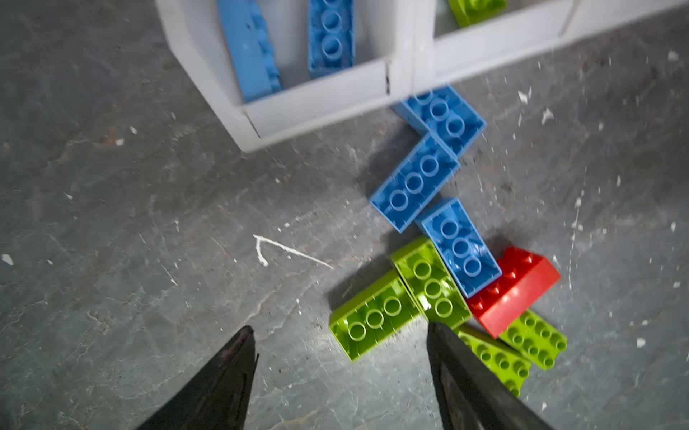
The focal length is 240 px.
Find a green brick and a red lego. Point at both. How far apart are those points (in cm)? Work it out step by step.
Green brick: pixel (376, 312), depth ≈ 18.3 cm
Red lego: pixel (501, 302), depth ≈ 17.1 cm
Offset in the image plane ≈ 8.8 cm
Depth offset = 18.3 - 17.1 = 1.2 cm
Distance = √(offset in the image plane² + depth offset²) = √(8.8² + 1.2²) = 8.9 cm
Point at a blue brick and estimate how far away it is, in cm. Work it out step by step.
Position in the image: (446, 224)
Edge pixels: (434, 206), (486, 285)
Apparent span = √((486 - 434)² + (285 - 206)²) = 95 px
Actual span ≈ 6.8 cm
Depth = focal length × actual span / apparent span = 240 × 6.8 / 95 = 17.2 cm
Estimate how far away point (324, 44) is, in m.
0.166
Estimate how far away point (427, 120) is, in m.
0.177
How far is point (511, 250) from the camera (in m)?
0.192
